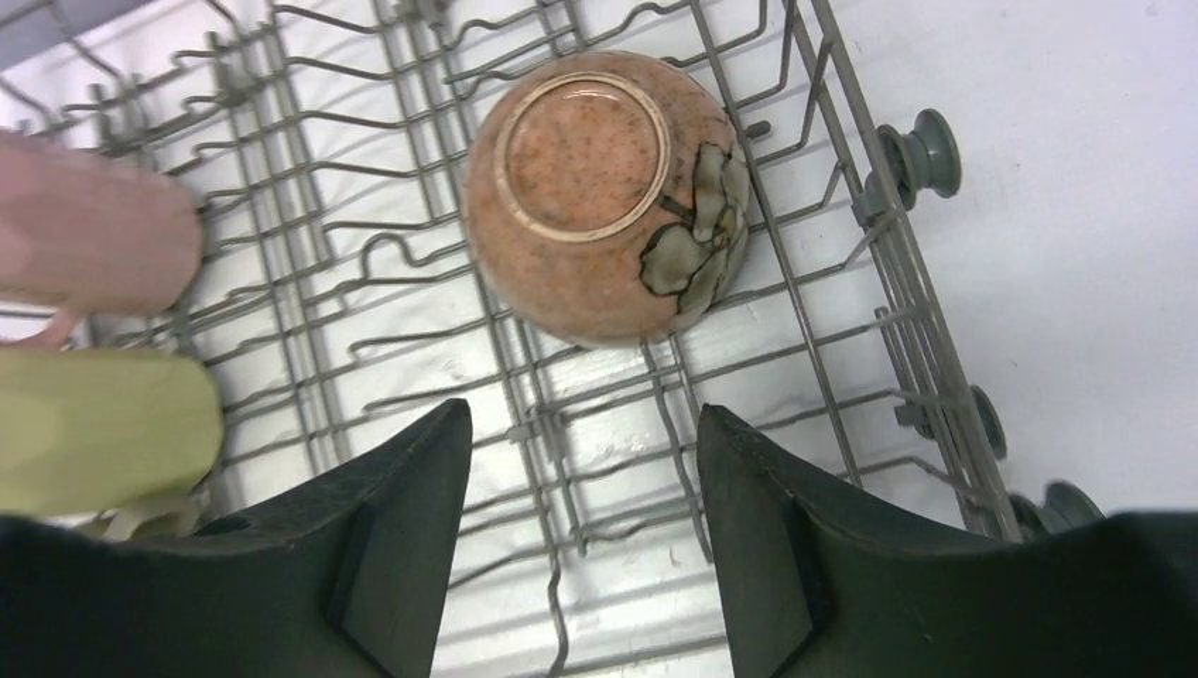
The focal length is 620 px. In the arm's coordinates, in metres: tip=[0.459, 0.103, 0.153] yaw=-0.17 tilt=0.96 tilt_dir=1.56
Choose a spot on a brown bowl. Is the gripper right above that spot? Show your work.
Brown bowl: at (605, 173)
Where the gripper would land: (655, 398)
Error right in the image ≈ -0.009 m
Error up in the image ≈ 0.085 m
Image right, in the arm's axes = (cos(yaw), sin(yaw)) = (cos(-0.17), sin(-0.17)) = (0.986, -0.169)
Image up, in the arm's axes = (-sin(yaw), cos(yaw)) = (0.169, 0.986)
Move = error right × image right + error up × image up = -0.009 × (0.986, -0.169) + 0.085 × (0.169, 0.986) = (0.005, 0.085) m
Target = tip + move = (0.459, 0.103) + (0.005, 0.085) = (0.464, 0.188) m
Length of the move = √(0.005² + 0.085²) = 0.085 m
Lined up (within 0.02 m)? 0.085 ≥ 0.02, so no
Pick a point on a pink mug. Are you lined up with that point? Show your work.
Pink mug: at (102, 240)
Where the gripper would land: (655, 398)
Error right in the image ≈ -0.254 m
Error up in the image ≈ 0.075 m
Image right, in the arm's axes = (cos(yaw), sin(yaw)) = (cos(-0.17), sin(-0.17)) = (0.986, -0.169)
Image up, in the arm's axes = (-sin(yaw), cos(yaw)) = (0.169, 0.986)
Move = error right × image right + error up × image up = -0.254 × (0.986, -0.169) + 0.075 × (0.169, 0.986) = (-0.238, 0.117) m
Target = tip + move = (0.459, 0.103) + (-0.238, 0.117) = (0.221, 0.220) m
Length of the move = √((-0.238)² + 0.117²) = 0.265 m
Lined up (within 0.02 m)? 0.265 ≥ 0.02, so no
